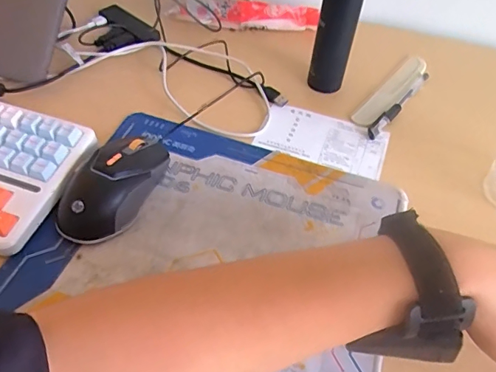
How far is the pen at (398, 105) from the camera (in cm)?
52.2
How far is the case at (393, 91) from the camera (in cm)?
53.5
